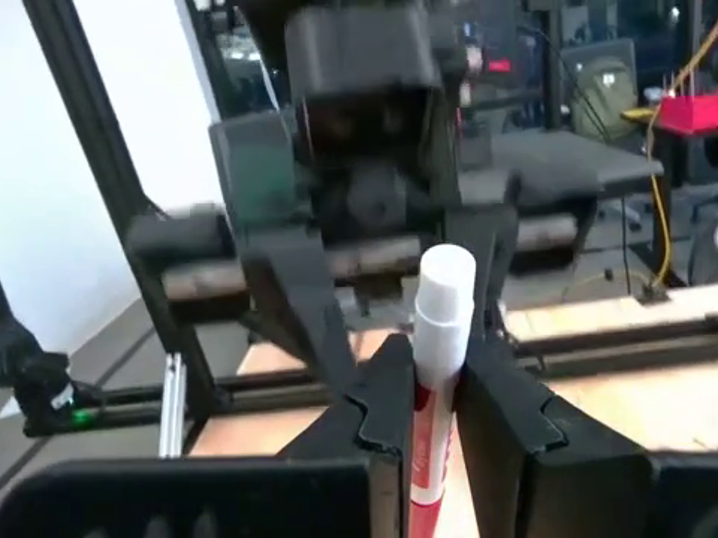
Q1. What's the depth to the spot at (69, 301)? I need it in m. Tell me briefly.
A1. Relative to the camera, the spot at (69, 301) sits at a depth of 3.13 m.

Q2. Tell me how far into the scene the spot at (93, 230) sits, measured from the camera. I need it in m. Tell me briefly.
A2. The camera is separated from the spot at (93, 230) by 3.31 m.

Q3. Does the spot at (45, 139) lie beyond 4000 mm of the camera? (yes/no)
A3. No

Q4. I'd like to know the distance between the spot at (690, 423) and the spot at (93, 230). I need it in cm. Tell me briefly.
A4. A string stretched from the spot at (690, 423) to the spot at (93, 230) would measure 354 cm.

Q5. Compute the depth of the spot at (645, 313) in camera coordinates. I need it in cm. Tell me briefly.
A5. The camera sees the spot at (645, 313) at a depth of 68 cm.

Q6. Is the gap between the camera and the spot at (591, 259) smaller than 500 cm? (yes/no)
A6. Yes

